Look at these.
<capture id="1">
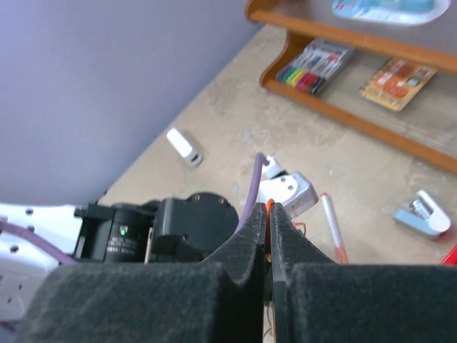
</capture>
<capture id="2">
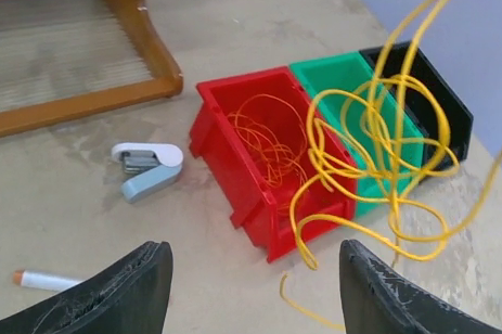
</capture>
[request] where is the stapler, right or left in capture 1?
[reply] right
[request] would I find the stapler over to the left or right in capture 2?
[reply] left
